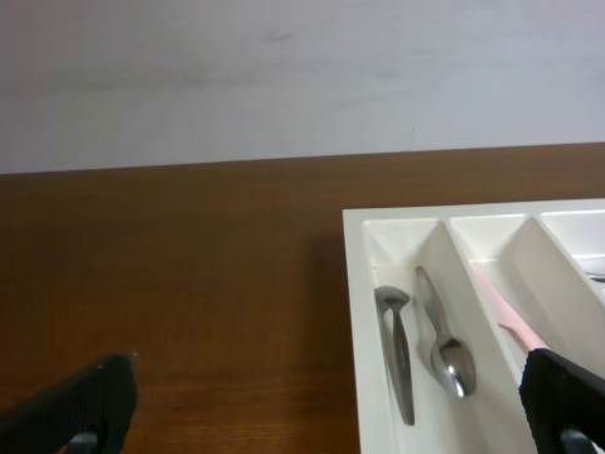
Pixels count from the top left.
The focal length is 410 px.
Quick one: depth of the spot at (17, 333) (inches)? Answer in JSON.
Answer:
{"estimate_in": 14.1}
Estimate the distance from the camera to the spot at (315, 368). I need it in inches. Answer in JSON.
Answer:
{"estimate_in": 11.8}
If you measured straight from the spot at (315, 368) to the spot at (17, 333) with a ruler, what would you get (inches)? Answer in JSON.
Answer:
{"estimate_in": 10.1}
What's the camera depth reading for the spot at (480, 134) (inches)? Answer in JSON.
Answer:
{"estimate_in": 23.3}
Tell me which of the spot at (582, 251) and the spot at (440, 179) is more distant from the lens. Answer in JSON.
Answer:
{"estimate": "spot at (440, 179)"}
Distance of the spot at (582, 251) relative to the spot at (240, 117) (inches)? Answer in JSON.
Answer:
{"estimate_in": 17.8}
